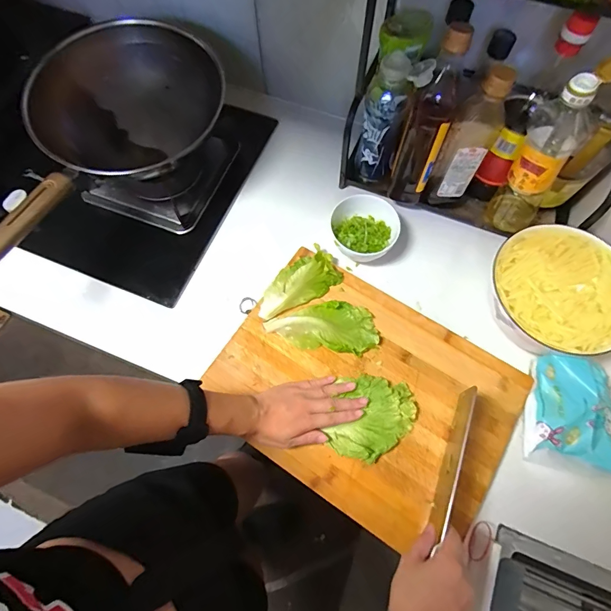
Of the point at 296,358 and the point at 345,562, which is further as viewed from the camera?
the point at 345,562

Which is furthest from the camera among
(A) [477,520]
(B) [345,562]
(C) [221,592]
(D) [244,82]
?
(B) [345,562]

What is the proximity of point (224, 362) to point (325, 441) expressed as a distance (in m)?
0.187

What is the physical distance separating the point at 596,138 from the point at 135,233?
721 mm

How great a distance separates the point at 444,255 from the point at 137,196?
0.557m

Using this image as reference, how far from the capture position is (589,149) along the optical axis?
0.521 m

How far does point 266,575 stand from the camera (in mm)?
1108

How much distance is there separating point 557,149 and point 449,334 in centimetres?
29.3

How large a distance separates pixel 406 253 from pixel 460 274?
9.6cm

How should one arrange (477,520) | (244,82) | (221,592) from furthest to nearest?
1. (244,82)
2. (477,520)
3. (221,592)

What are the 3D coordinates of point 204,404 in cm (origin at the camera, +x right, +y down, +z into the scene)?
(-11.5, 11.3, 43.9)

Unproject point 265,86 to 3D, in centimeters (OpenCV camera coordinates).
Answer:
(-9.3, -50.6, 88.6)

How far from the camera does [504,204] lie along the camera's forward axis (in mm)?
636

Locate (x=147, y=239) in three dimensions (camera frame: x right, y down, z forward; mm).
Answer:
(-283, -118, 689)

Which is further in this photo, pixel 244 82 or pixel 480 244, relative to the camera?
pixel 244 82

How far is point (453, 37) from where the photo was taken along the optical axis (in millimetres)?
468

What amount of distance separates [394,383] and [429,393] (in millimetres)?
53

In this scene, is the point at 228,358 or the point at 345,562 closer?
the point at 228,358

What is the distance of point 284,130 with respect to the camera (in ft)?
2.516

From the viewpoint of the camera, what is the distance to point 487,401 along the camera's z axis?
0.551m

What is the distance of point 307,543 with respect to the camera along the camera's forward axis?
113.2cm

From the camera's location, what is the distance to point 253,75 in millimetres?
857

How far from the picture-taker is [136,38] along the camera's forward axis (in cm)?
66.7
